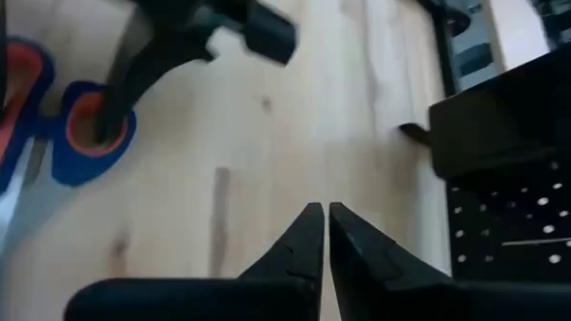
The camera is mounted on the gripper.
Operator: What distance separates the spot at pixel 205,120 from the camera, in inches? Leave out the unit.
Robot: 8.3
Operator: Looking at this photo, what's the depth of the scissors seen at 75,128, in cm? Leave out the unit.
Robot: 16.4
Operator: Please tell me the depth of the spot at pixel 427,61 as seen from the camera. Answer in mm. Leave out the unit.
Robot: 458
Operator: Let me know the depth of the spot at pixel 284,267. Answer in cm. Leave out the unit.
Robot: 6.1
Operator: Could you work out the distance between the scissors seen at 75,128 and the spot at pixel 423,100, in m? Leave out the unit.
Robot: 0.401
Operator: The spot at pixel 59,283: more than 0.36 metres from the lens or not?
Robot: no
